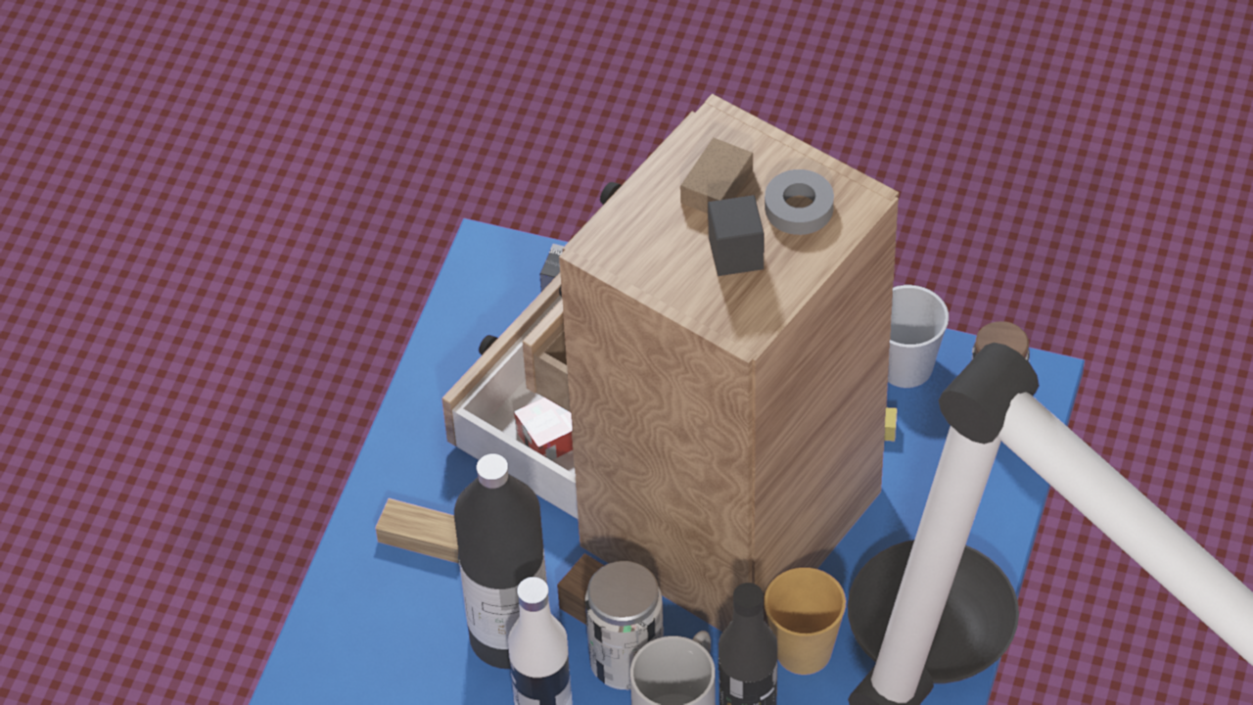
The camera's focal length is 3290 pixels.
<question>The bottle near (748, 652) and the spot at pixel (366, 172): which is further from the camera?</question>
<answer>The spot at pixel (366, 172).</answer>
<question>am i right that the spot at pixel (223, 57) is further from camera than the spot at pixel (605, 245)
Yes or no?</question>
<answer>Yes.</answer>
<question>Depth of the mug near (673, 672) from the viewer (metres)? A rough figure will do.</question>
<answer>3.4 m.</answer>
